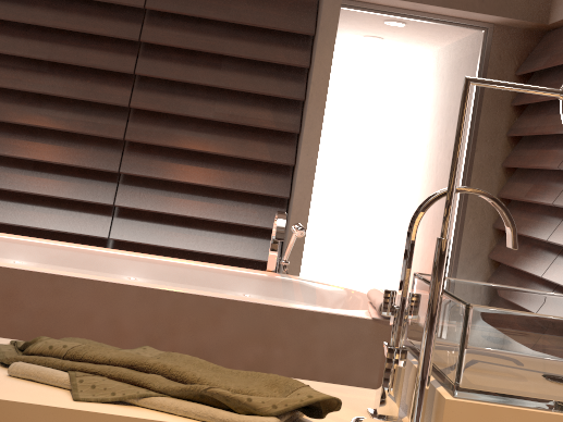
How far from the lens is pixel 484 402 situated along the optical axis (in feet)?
4.23

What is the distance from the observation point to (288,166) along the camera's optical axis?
561 centimetres

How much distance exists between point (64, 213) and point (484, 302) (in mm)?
4186

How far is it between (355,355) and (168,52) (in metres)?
2.87

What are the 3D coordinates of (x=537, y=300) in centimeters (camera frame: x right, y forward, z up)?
(43, 163, -15)

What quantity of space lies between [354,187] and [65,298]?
3080mm

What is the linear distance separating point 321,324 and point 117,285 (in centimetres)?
67

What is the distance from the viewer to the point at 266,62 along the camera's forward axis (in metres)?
5.57

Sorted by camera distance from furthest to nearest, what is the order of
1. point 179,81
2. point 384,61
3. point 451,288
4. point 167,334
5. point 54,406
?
1. point 384,61
2. point 179,81
3. point 167,334
4. point 451,288
5. point 54,406

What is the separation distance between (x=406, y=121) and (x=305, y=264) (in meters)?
1.08

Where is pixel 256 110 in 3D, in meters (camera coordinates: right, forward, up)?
(-0.14, 5.53, 0.58)

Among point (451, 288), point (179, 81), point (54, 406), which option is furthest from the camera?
point (179, 81)

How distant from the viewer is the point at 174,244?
551 cm

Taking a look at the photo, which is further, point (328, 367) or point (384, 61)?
point (384, 61)

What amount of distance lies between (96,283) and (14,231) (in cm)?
260

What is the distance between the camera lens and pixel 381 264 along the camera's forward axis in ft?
19.5

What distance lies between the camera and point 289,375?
10.3 feet

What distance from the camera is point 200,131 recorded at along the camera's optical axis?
18.1 feet

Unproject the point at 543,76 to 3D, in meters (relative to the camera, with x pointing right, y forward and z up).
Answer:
(1.54, 5.65, 0.79)

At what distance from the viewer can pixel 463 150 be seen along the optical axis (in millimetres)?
5946

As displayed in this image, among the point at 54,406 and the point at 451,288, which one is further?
the point at 451,288

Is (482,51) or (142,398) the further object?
(482,51)

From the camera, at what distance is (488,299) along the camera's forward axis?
162 centimetres
